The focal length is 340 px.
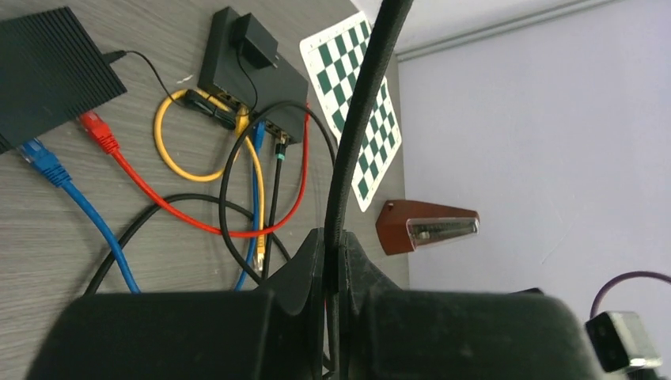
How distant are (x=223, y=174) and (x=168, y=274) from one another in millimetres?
112

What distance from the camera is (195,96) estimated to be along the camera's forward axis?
1.113ft

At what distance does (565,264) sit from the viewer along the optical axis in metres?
0.76

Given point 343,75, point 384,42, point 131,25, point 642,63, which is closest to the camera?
point 384,42

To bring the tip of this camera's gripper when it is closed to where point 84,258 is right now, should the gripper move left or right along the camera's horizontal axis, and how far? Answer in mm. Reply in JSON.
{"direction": "left", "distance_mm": 188}

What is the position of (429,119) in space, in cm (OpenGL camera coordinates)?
(25.8, 19.7, -94.1)

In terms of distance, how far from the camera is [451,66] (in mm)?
928

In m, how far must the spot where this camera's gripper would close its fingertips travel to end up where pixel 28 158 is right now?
0.22

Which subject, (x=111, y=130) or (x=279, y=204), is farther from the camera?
(x=279, y=204)

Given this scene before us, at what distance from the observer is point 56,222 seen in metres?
0.24

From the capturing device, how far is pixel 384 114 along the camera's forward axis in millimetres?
837

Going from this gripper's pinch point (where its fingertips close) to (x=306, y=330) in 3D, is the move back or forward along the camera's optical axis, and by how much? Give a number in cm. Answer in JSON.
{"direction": "back", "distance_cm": 10.3}

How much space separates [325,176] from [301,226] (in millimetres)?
110

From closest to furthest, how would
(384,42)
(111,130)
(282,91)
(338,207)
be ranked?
(384,42) < (338,207) < (111,130) < (282,91)

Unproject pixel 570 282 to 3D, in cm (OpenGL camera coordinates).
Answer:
(52.5, -20.5, -75.7)

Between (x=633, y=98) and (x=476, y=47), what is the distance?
36.5cm

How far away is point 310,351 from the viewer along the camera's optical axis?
0.06 meters

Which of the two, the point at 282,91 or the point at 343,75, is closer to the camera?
the point at 282,91

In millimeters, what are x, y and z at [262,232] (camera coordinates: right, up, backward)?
(-87, -49, -405)

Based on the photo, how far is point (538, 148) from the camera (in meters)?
0.81

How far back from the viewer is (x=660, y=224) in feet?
2.27

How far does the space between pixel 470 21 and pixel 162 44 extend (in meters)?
0.78

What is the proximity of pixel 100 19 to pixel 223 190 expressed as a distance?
180 millimetres

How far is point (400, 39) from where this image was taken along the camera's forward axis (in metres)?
0.92

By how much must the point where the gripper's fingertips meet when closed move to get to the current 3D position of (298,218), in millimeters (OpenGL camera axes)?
(-51, -22, -350)

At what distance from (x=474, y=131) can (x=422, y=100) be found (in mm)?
171

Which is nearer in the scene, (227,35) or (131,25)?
(131,25)
